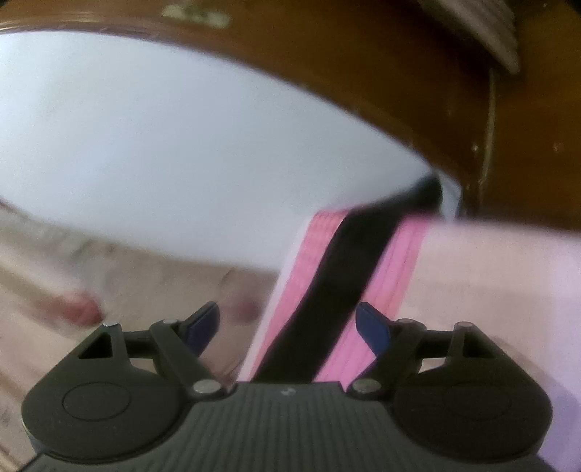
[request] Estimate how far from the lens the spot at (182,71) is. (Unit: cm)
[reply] It's about 49.7 cm away.
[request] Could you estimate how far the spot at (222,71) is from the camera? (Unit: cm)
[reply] Its depth is about 51.4 cm.
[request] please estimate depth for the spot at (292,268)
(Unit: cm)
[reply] Approximately 47.9 cm.
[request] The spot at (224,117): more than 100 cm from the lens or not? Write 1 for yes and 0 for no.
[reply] 0
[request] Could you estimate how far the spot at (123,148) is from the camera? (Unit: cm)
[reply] It's roughly 48.4 cm from the lens.
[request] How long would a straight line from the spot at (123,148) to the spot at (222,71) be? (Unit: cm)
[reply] Around 27.9 cm.
